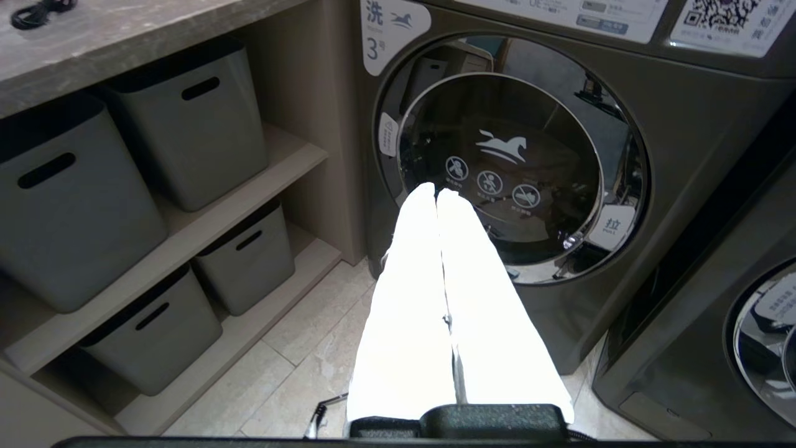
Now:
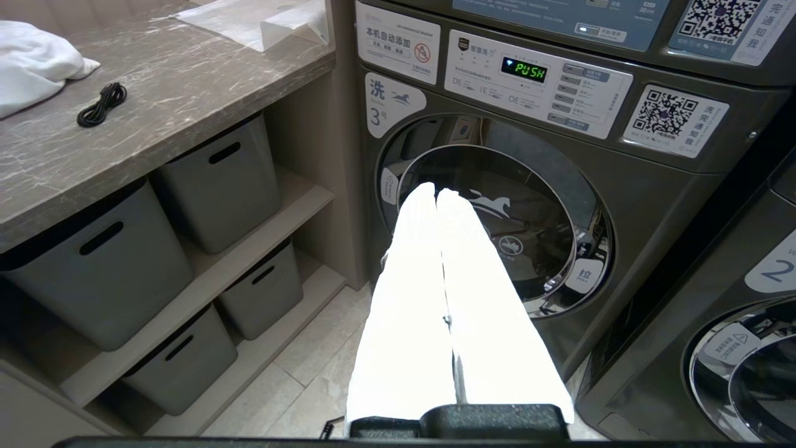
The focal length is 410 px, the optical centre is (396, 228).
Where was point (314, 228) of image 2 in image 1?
[306, 192]
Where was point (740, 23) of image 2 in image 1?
out of view
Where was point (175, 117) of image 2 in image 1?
[133, 22]
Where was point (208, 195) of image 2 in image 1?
[181, 138]
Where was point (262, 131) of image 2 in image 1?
[244, 68]
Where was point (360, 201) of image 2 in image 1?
[357, 160]
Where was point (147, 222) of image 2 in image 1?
[106, 159]
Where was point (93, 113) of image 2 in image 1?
[32, 15]
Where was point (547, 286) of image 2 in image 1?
[567, 244]
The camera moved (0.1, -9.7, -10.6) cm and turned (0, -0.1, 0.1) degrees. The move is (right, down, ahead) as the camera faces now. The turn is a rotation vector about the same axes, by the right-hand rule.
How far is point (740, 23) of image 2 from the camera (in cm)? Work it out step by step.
In image 1: out of view, so can't triangulate
Depth by eye ≈ 46.0 cm
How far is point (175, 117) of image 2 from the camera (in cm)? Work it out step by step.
In image 1: (133, 22)
Lens distortion: small
Without the rotation = (133, 22) rotated by (0, 0.1, -0.1) degrees = (134, 23)
Parallax in y = 23 − 117 = -94 px
Pixels from centre = 23 − 228 = -205 px
Depth = (focal length × move down − pixels from centre × move ahead) / parallax = (410 × (-9.7) − (-205) × (-10.6)) / (-94) = (-3977 − 2173) / (-94) = -6150 / (-94) = 65.4 cm
